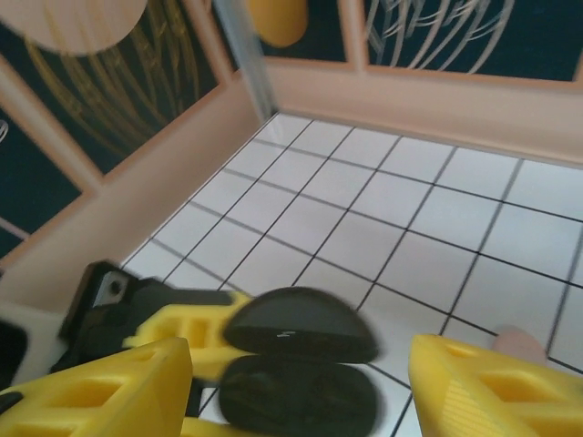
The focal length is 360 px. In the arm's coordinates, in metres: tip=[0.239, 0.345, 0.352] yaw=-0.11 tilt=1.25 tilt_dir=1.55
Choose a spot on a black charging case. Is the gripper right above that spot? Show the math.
Black charging case: at (292, 389)
Where the gripper would land: (310, 373)
Error right in the picture ≈ -0.006 m
Error up in the picture ≈ -0.004 m
Picture right, in the arm's axes = (cos(yaw), sin(yaw)) = (cos(-0.11), sin(-0.11)) = (0.994, -0.110)
Picture up, in the arm's axes = (-sin(yaw), cos(yaw)) = (0.110, 0.994)
Move = error right * picture right + error up * picture up = -0.006 * (0.994, -0.110) + (-0.004) * (0.110, 0.994) = (-0.006, -0.003) m
Goal = tip + move = (0.239, 0.345) + (-0.006, -0.003) = (0.233, 0.342) m
Distance to move = sqrt((-0.006)^2 + (-0.003)^2) = 0.007 m
Lined up (within 0.02 m)? 0.007 < 0.02, so yes
